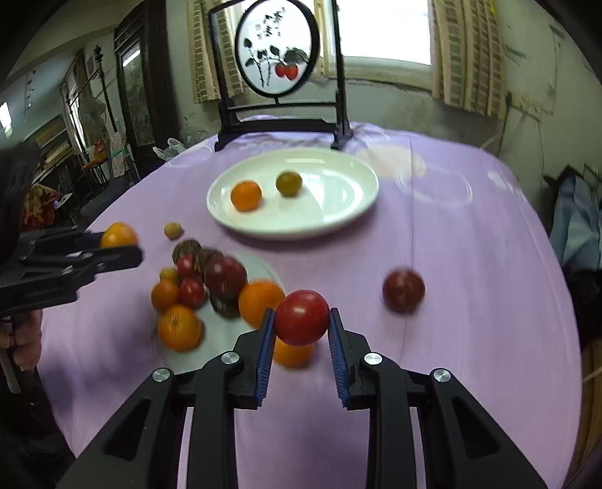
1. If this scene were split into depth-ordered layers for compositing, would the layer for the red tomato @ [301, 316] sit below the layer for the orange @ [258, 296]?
no
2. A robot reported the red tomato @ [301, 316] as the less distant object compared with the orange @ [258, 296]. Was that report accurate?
yes
